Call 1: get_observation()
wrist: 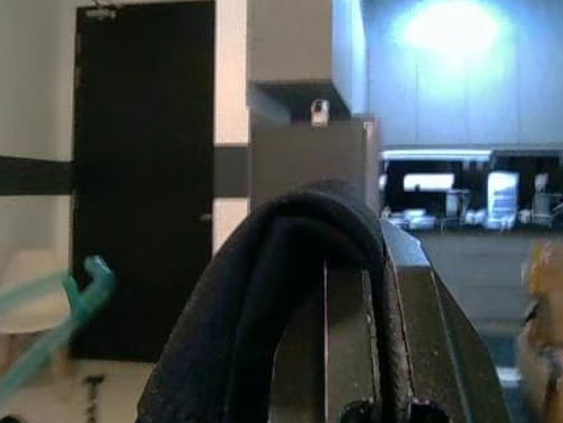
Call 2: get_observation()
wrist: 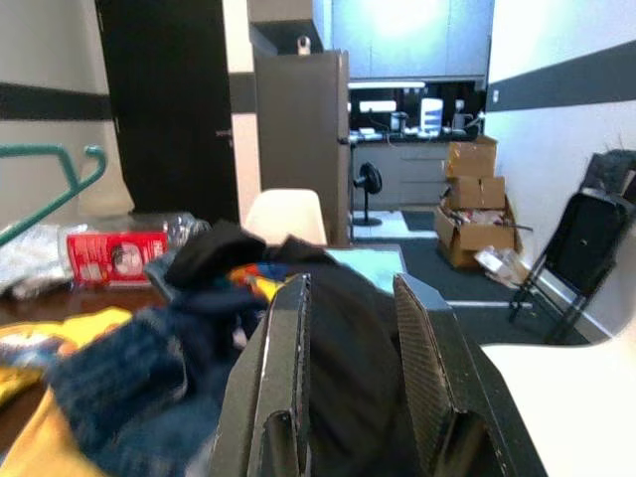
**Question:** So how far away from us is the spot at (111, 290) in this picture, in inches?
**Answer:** about 26.4 inches

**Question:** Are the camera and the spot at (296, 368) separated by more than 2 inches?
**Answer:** yes

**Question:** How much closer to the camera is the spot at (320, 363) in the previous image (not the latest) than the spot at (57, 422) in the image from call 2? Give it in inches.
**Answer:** 9.3 inches

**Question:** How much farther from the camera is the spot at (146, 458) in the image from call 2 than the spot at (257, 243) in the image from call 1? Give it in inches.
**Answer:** 6.9 inches

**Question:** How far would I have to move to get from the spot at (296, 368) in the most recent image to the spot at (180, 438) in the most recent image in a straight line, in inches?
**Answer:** about 9.9 inches

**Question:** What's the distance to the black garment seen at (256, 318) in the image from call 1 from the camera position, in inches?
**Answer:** about 3.4 inches

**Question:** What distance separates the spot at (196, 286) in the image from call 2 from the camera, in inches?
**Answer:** about 15.0 inches

